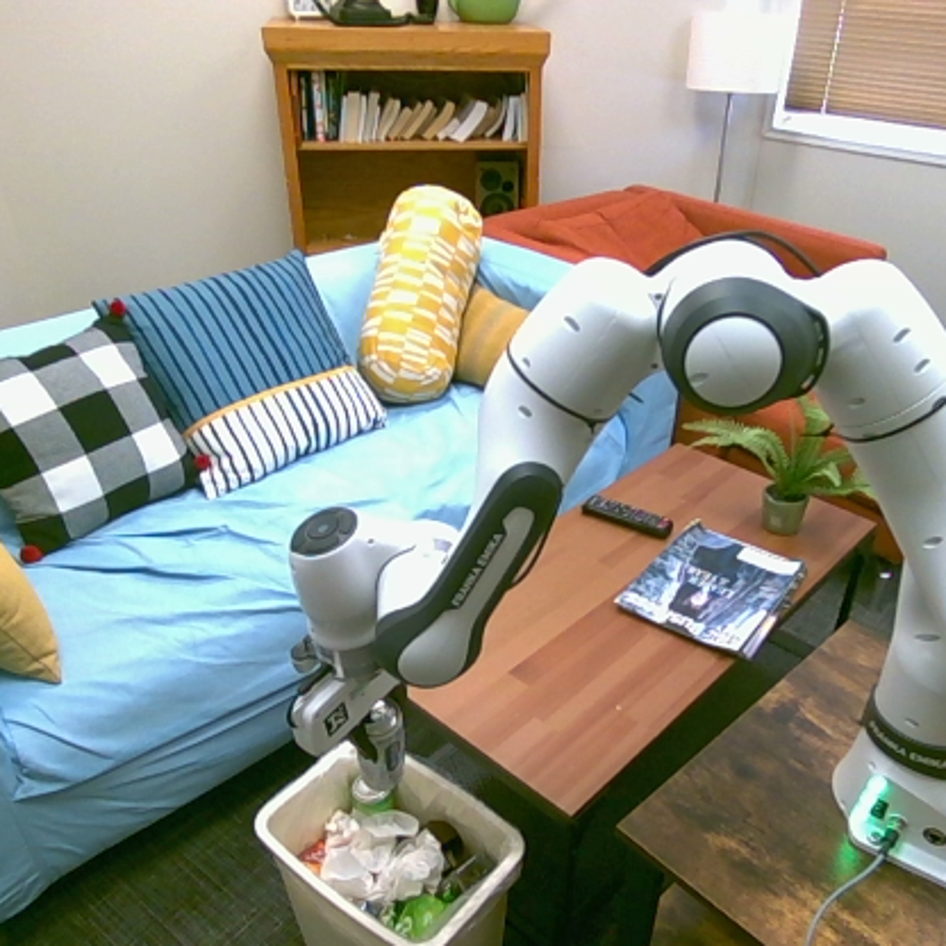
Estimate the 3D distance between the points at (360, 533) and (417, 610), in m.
0.10
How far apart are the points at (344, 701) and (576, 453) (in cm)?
39.3
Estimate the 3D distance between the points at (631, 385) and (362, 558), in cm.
30.4
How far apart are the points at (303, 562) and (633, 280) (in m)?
0.40
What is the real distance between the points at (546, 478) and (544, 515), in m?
0.03
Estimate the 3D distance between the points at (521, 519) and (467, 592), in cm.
8.4
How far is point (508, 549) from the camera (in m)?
0.79
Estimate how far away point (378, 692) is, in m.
1.02
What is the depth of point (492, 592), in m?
0.81
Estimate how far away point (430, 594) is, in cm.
81.2
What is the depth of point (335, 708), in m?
0.97
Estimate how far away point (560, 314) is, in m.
0.73
